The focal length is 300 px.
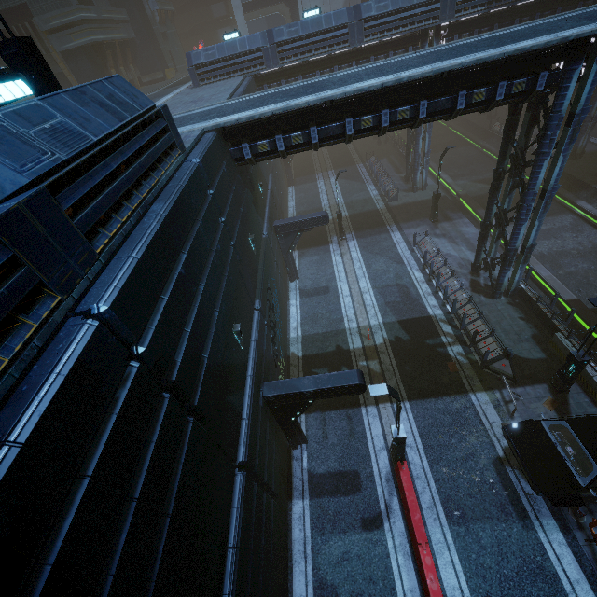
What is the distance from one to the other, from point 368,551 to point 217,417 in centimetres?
835

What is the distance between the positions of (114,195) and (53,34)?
34387 mm

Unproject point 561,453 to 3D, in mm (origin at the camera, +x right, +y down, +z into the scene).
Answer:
(8845, 5232, 10055)

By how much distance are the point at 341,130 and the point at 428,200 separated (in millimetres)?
19040

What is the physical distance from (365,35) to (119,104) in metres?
21.6

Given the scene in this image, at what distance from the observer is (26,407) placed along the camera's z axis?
9.78 ft

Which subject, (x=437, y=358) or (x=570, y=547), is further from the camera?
(x=437, y=358)

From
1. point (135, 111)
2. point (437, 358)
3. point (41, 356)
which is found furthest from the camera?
point (437, 358)

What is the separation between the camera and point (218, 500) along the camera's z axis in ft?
21.8

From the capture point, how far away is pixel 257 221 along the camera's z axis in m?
15.9

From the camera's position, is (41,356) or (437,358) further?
(437,358)

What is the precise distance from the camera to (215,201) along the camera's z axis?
9.30 m

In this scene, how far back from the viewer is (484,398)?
13.7m

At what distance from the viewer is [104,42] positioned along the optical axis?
92.0ft

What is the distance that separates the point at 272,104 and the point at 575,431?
609 inches

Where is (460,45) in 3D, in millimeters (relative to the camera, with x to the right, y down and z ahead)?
(6489, -10155, 11969)

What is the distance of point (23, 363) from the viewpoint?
10.9 feet

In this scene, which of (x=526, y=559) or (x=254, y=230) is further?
(x=254, y=230)

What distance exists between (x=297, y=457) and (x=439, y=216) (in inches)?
850

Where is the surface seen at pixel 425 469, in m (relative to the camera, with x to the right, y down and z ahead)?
(5.18, 6.97, 12.15)

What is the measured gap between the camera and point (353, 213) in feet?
92.7

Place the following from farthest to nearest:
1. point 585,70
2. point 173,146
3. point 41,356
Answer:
point 585,70
point 173,146
point 41,356

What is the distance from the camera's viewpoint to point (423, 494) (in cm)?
1156
